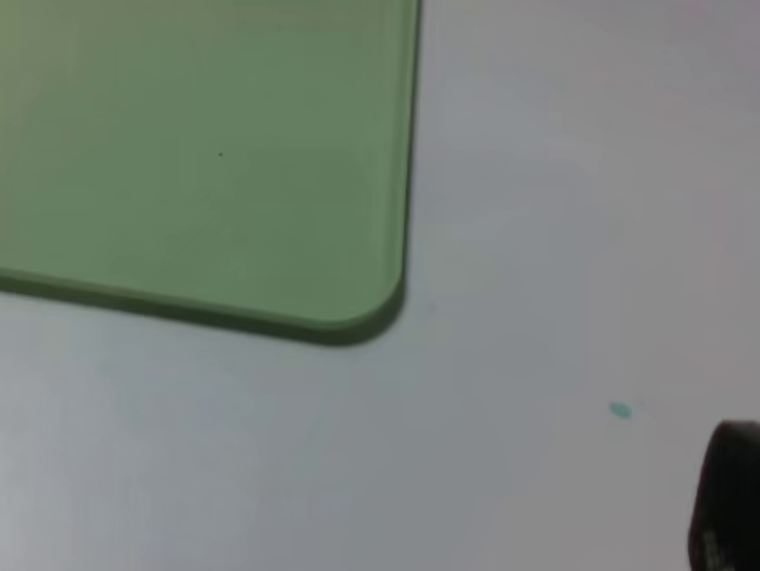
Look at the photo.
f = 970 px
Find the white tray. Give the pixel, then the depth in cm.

Not in the image.

